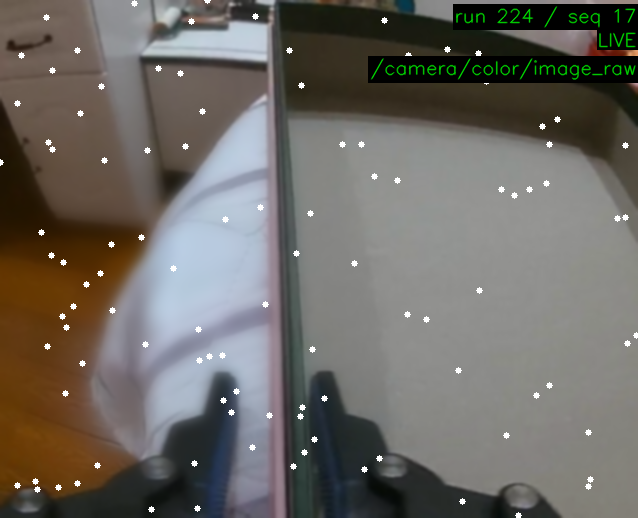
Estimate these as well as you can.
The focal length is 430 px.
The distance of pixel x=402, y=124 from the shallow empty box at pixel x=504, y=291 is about 109 millimetres.
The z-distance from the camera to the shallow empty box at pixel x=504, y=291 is 164 millimetres.
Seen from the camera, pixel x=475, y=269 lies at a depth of 169 millimetres.
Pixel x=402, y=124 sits 225 millimetres from the camera.
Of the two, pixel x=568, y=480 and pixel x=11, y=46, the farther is pixel x=11, y=46.
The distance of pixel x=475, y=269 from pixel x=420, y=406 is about 63 millimetres.
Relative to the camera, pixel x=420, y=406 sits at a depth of 135 millimetres.
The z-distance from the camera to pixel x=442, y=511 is 67 millimetres.
